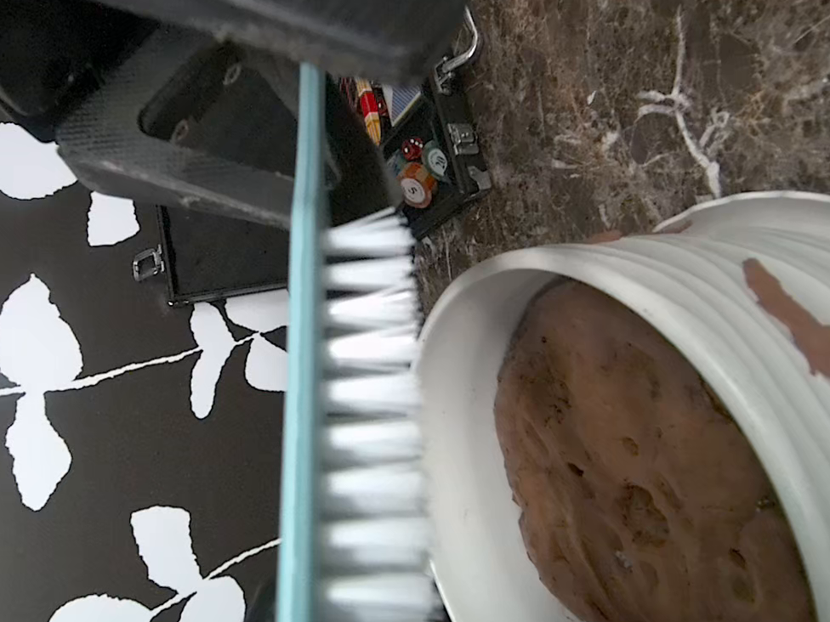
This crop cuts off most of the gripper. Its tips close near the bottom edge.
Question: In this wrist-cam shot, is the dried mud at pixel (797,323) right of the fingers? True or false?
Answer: True

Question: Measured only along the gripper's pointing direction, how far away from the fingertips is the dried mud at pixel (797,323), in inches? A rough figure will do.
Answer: 3 in

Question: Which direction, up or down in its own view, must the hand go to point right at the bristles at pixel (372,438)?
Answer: Up

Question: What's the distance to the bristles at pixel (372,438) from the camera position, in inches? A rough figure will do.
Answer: 3 in

